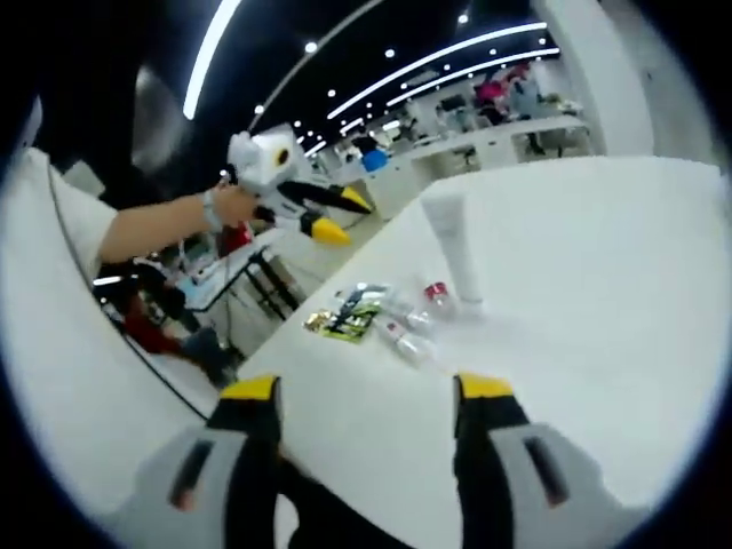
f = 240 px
[request] Order the tube located at [455, 254] and the point at [438, 87] by distance to the camera: which is closest?
[reply] the tube located at [455, 254]
[request] How do the point at [315, 263] and the red cap located at [435, 292] compare, which is closer to the camera?
[reply] the red cap located at [435, 292]
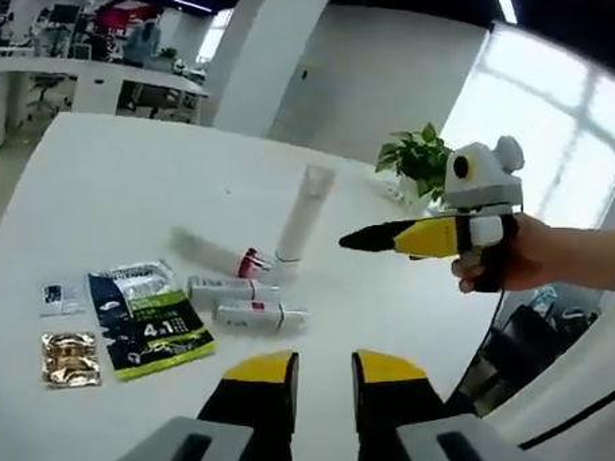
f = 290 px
[request] Order the big white column located at [267, 43] and the round white table located at [78, 190] by distance to the camera: which is closest?
[reply] the round white table
[request] How do the little green plant located at [418, 157] and the tall white tube located at [305, 217] compare, which is closer to the camera?
[reply] the tall white tube
